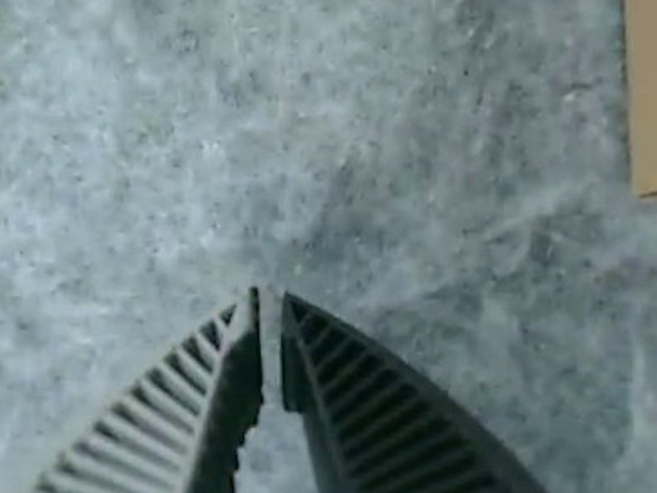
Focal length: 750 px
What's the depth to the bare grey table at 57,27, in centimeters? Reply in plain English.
The depth of the bare grey table at 57,27 is 14.8 centimeters.

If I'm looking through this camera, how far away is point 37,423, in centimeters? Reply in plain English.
Along the camera's viewing axis, point 37,423 is 14.5 centimeters out.

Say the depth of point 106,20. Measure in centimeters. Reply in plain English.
The camera sees point 106,20 at a depth of 14.8 centimeters.

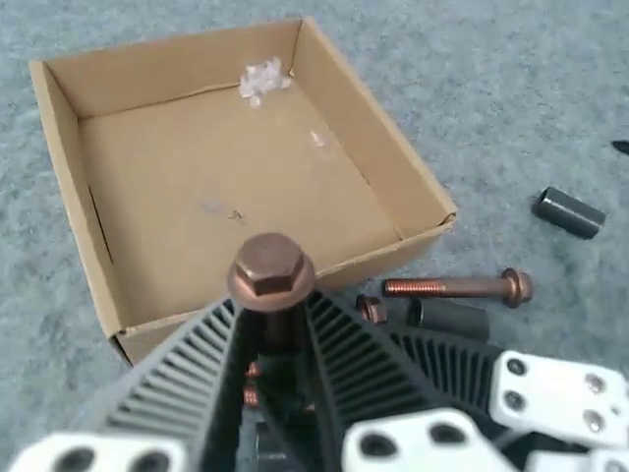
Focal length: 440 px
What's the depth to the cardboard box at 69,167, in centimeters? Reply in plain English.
The depth of the cardboard box at 69,167 is 18.9 centimeters.

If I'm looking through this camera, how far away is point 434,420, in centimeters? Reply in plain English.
Along the camera's viewing axis, point 434,420 is 7.5 centimeters out.

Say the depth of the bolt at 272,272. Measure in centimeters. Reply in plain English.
The camera sees the bolt at 272,272 at a depth of 10.1 centimeters.

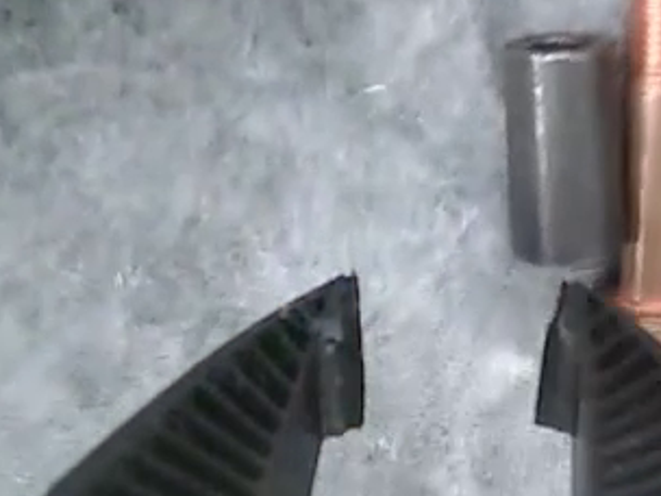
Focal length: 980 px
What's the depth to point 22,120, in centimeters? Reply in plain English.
The depth of point 22,120 is 16.9 centimeters.

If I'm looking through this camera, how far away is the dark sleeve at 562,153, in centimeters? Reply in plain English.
Along the camera's viewing axis, the dark sleeve at 562,153 is 15.1 centimeters out.

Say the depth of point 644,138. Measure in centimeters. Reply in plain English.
The camera sees point 644,138 at a depth of 15.4 centimeters.

